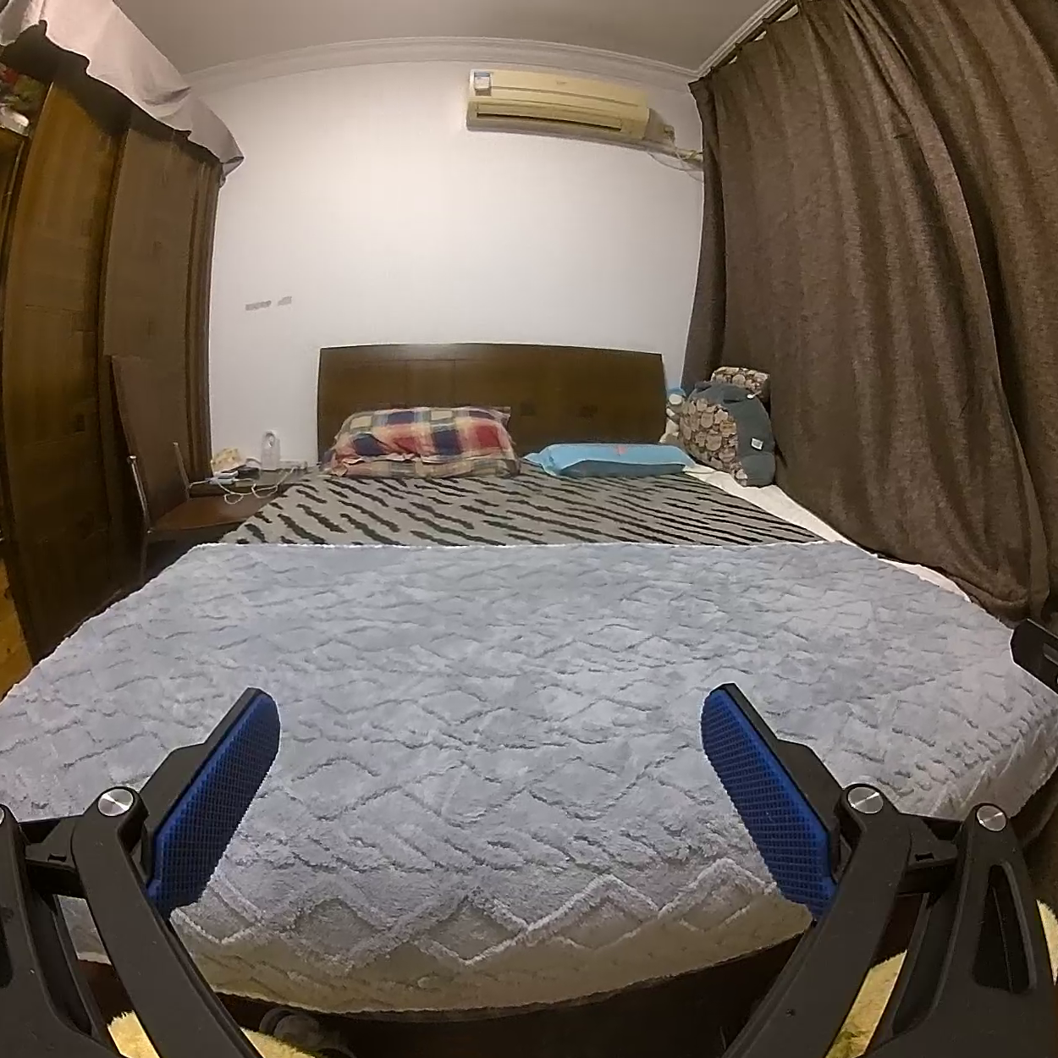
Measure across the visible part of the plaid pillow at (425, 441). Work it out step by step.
True size ≈ 62.8 cm
Edges: (334, 443), (512, 440)
Size in the image = √((512 - 334)² + (443 - 440)²) = 178 px
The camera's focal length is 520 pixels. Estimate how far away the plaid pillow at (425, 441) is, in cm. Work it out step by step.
Depth = focal length · true size / size in the image = 520 · 62.8 / 178 = 183.5 cm
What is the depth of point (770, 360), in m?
1.687
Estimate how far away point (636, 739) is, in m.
0.436
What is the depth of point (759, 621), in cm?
66.7
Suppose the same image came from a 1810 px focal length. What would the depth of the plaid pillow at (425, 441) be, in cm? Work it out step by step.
Depth = focal length · true size / size in the image = 1810 · 62.8 / 178 = 638.6 cm
